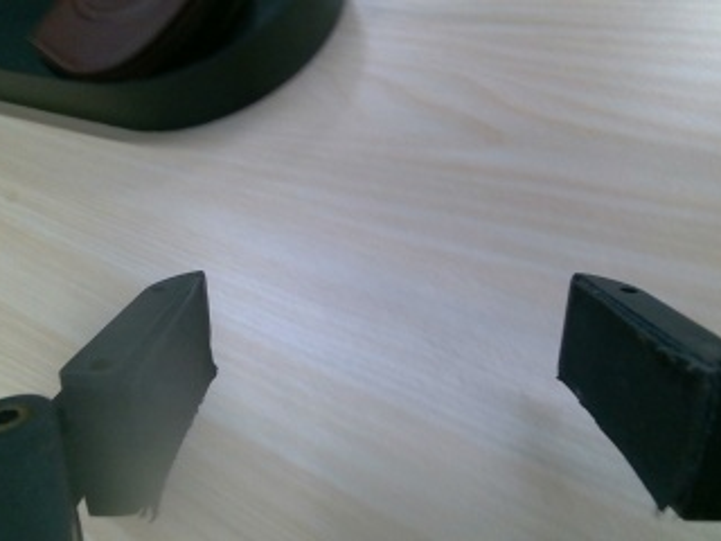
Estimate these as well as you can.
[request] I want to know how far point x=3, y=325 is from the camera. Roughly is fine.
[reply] Estimated at 19 centimetres.
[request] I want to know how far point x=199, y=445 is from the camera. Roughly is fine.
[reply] Estimated at 15 centimetres.
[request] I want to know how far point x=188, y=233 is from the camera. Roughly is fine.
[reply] Estimated at 19 centimetres.
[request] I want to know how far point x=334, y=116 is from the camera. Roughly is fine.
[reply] Estimated at 20 centimetres.
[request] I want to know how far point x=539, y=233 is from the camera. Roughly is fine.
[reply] Estimated at 16 centimetres.
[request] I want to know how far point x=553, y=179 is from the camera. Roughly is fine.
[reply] Estimated at 17 centimetres.
